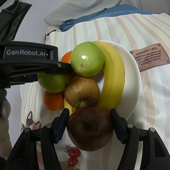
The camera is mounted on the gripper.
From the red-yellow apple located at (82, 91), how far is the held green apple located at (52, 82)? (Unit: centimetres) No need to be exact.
Best guess: 5 cm.
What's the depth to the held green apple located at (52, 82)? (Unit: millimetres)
Roughly 115 mm from the viewpoint.
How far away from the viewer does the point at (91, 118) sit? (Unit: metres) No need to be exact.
Its depth is about 0.09 m.
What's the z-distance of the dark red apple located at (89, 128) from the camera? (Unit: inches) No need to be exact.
That's 3 in.
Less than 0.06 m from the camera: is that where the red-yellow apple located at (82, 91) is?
No
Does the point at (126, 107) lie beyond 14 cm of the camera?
No
